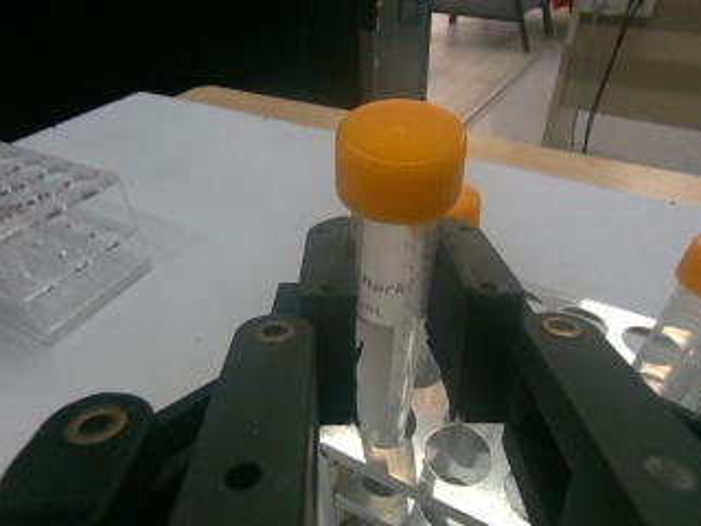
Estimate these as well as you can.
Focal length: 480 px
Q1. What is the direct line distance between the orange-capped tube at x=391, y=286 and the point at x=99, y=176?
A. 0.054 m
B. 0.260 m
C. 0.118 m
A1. B

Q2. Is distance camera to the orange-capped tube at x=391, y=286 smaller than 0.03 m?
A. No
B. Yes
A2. A

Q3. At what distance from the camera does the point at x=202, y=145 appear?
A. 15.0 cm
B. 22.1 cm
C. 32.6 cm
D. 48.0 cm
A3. D

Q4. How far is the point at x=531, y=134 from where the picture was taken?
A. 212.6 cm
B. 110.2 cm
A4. A

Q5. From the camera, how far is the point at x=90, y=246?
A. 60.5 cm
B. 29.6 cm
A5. B

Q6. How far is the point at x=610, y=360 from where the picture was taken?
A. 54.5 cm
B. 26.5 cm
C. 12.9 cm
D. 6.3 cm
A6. D

